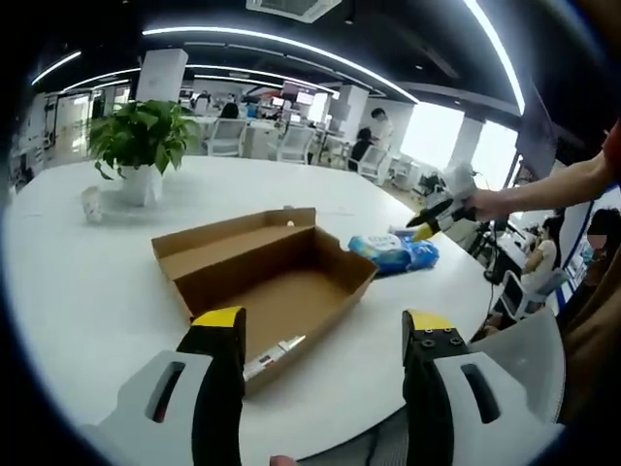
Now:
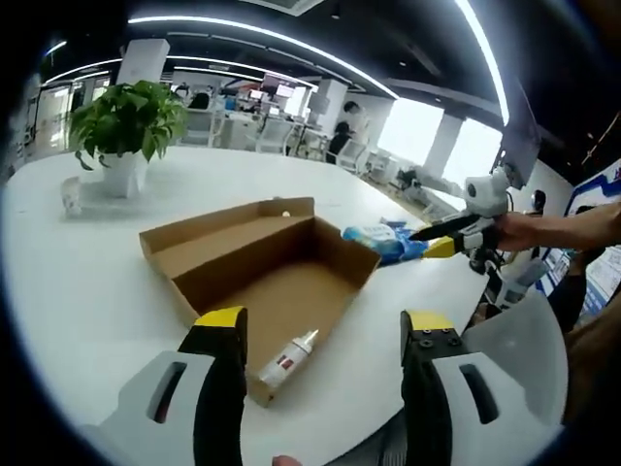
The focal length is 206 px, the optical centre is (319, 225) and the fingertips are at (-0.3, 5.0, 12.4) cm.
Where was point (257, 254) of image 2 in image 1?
[259, 261]
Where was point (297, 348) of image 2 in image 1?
[281, 350]
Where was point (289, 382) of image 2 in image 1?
[274, 380]
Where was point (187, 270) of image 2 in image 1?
[188, 274]
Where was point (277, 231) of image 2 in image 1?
[277, 239]
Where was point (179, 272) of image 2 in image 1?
[181, 276]
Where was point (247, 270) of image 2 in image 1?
[247, 275]
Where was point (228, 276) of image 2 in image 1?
[228, 280]
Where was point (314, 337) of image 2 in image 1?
[301, 341]
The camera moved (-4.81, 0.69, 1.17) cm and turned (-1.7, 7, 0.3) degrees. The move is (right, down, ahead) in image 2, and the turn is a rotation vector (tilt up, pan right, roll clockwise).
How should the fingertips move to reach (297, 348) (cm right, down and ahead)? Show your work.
Match in image 1: (281, 350)
Lens distortion: significant, but it mostly cancels in the depth
Without the rotation = (281, 350) rotated by (1.7, -7, -0.3) degrees = (256, 346)
Disparity in x = 256 - 297 = -41 px
Pixels from centre = 256 - 319 = -63 px
Depth = (focal length * move right - pixels from centre * move ahead) / disparity = (206 * (-4.81) - (-63) * 1.17) / (-41) = (-990.86 - (-73.71)) / (-41) = -917.15 / (-41) = 22.4 cm
Right of the camera: about -2.7 cm
Down from the camera: about 15.4 cm
From the fingertips = (right, down, depth) - fingertips = (-2.7, 15.4, 22.4) - (-0.3, 5.0, 12.4) = (-2.4, 10.4, 10.0) cm
Would closing now pinch that exact spot? no
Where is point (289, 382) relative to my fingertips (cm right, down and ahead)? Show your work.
Match in image 1: (274, 380)
Lens distortion: too large to triangulate
Depth by eye: about 19.3 cm
Right of the camera: about -3.6 cm
Down from the camera: about 19.0 cm
From the fingertips = (right, down, depth) - fingertips = (-3.6, 19.0, 19.3) - (-0.3, 5.0, 12.4) = (-3.3, 14.0, 6.9) cm
Would closing now pinch that exact spot? no
